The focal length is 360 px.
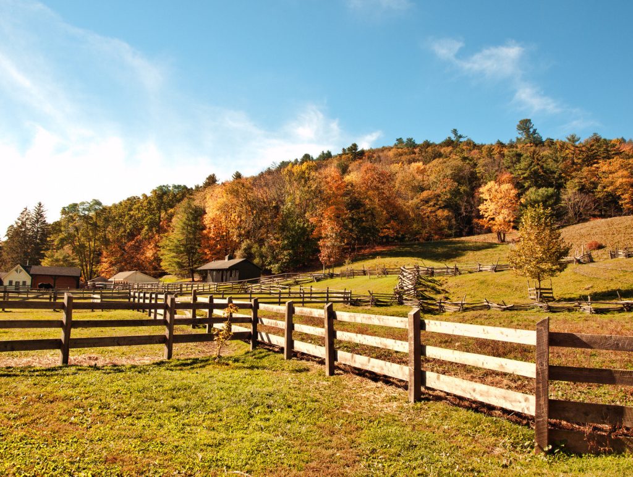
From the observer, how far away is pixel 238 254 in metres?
65.8

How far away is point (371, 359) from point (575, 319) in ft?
61.5

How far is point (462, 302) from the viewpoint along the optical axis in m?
26.2

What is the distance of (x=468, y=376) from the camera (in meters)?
8.00

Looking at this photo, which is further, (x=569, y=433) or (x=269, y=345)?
(x=269, y=345)

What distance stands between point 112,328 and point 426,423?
1371 cm

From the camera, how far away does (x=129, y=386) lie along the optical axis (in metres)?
6.71

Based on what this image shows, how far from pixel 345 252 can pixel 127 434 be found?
64.3m

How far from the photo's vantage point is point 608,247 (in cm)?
4478

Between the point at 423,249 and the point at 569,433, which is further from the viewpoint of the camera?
the point at 423,249

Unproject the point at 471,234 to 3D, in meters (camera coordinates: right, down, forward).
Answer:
(34.48, -0.83, 79.62)

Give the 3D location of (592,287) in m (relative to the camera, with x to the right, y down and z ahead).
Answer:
(22.40, 3.96, 29.02)

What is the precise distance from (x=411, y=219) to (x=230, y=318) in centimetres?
6241

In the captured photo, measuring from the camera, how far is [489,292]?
32.0 metres

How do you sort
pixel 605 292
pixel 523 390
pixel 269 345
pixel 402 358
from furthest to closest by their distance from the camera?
1. pixel 605 292
2. pixel 269 345
3. pixel 402 358
4. pixel 523 390

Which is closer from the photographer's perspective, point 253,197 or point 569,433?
point 569,433

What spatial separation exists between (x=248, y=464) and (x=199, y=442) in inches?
34.9

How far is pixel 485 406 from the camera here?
608 centimetres

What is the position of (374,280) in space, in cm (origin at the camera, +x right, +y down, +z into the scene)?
(693, 504, 4284)

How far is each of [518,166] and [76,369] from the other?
86258mm

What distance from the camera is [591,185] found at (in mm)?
70125

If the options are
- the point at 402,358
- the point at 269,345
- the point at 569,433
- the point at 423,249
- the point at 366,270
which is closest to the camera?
the point at 569,433

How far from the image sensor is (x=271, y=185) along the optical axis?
76.0 m
